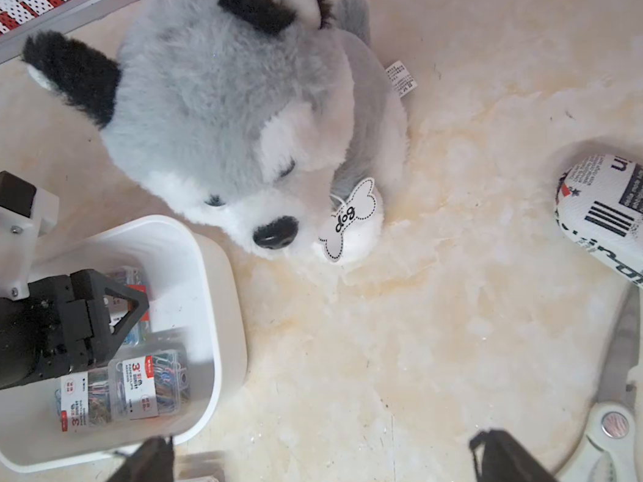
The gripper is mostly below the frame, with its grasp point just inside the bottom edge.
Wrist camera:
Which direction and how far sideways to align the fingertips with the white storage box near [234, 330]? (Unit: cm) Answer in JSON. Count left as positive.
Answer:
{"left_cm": 8}
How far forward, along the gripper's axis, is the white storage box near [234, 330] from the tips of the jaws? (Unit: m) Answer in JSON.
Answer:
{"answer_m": 0.21}
